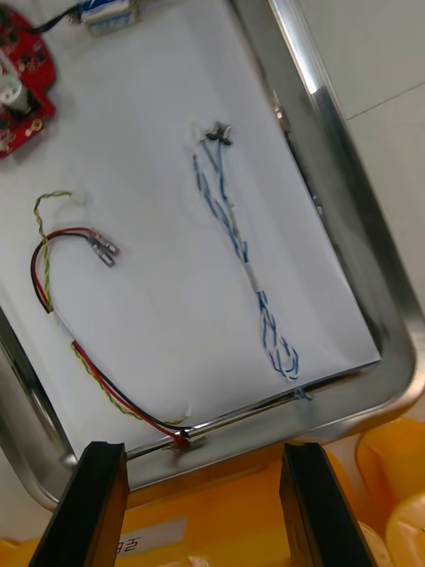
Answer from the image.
Q: Give me the depth of the shiny metal tray located at (x=355, y=204).
A: 6.7 inches
Q: Q: distance between the spot at (x=138, y=508) and the spot at (x=47, y=281)?
A: 6.8 inches
Q: How far into the scene is the spot at (x=34, y=459), counting from the camera?
A: 8.7 inches
Q: i need the depth for the spot at (x=334, y=411)
A: 7.7 inches
Q: i need the depth for the spot at (x=47, y=281)
A: 8.9 inches
Q: Tell me how far into the scene the spot at (x=138, y=508) sits, measured from the camera.
A: 9.7 inches
Q: Can you tell me which is farther away, the spot at (x=173, y=421) or the spot at (x=241, y=89)?
A: The spot at (x=173, y=421)
